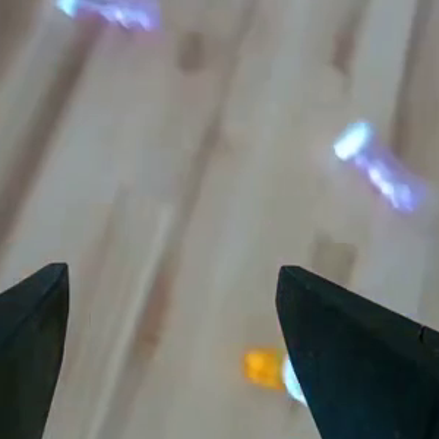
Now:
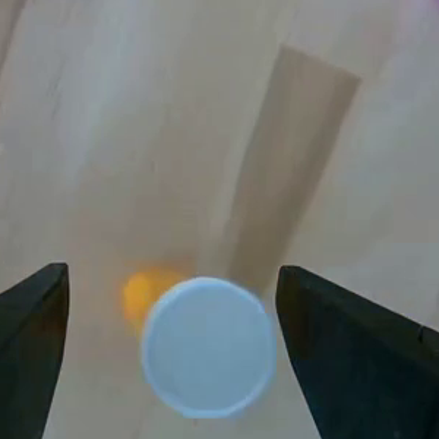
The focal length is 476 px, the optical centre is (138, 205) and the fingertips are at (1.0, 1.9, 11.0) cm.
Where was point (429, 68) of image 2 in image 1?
[393, 248]
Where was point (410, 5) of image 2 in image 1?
[380, 213]
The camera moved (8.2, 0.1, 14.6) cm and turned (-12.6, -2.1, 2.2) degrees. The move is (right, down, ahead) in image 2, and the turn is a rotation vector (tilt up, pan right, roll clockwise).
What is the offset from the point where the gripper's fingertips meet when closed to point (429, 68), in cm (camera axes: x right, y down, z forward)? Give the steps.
Same point in image 1: (393, 248)
Lens distortion: small
Without the rotation = (393, 248) rotated by (12.6, 2.1, -2.2) degrees = (417, 132)
Parallax in y = 132 − 68 = 64 px
Pixels from centre = 132 − 205 = -73 px
Depth = (focal length × move down − pixels from centre × move ahead) / parallax = (476 × 0.1 − (-73) × 14.6) / 64 = (47.6 − (-1065.8)) / 64 = 1113.4 / 64 = 17.4 cm
Right of the camera = (x − centre x) × depth / focal length = (429 − 138) × 17.4 / 476 = 10.6 cm
Down from the camera = (y − centre y) × depth / focal length = (68 − 205) × 17.4 / 476 = -5.0 cm
Offset = (right, down, depth) − fingertips = (10.6, -5.0, 17.4) − (1.0, 1.9, 11.0) = (9.6, -6.9, 6.4) cm
Would the fingertips close on that exact spot? no
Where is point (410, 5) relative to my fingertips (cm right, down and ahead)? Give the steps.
Same point in image 1: (380, 213)
Lens distortion: small
Without the rotation = (380, 213) rotated by (12.6, 2.1, -2.2) degrees = (406, 96)
Parallax in y = 96 − 5 = 91 px
Pixels from centre = 96 − 205 = -109 px
Depth = (focal length × move down − pixels from centre × move ahead) / parallax = (476 × 0.1 − (-109) × 14.6) / 91 = (47.6 − (-1591.4)) / 91 = 1639 / 91 = 18.0 cm
Right of the camera ≈ 10.4 cm
Down from the camera ≈ -7.7 cm
Offset = (right, down, depth) − fingertips = (10.4, -7.7, 18.0) − (1.0, 1.9, 11.0) = (9.4, -9.6, 7.0) cm
Would the fingertips close on that exact spot? no
